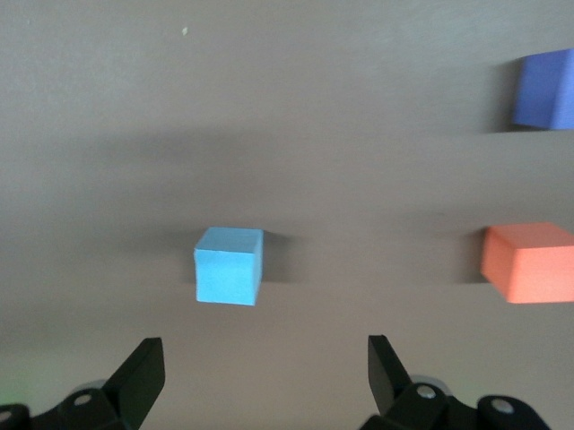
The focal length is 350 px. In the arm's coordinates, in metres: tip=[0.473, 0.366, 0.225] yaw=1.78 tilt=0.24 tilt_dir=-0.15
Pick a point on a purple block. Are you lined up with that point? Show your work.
Purple block: pixel (544, 90)
Spot straight below the gripper: (294, 200)
Error right in the picture ≈ 0.213 m
Error up in the picture ≈ 0.110 m
Picture right, in the arm's axes = (cos(yaw), sin(yaw)) = (cos(1.78), sin(1.78)) = (-0.208, 0.978)
Picture up, in the arm's axes = (-sin(yaw), cos(yaw)) = (-0.978, -0.208)
Move = error right × picture right + error up × picture up = 0.213 × (-0.208, 0.978) + 0.110 × (-0.978, -0.208) = (-0.152, 0.185) m
Goal = tip + move = (0.473, 0.366) + (-0.152, 0.185) = (0.321, 0.551) m
Distance to move = √((-0.152)² + 0.185²) = 0.239 m
Lined up (within 0.02 m)? 0.239 ≥ 0.02, so no
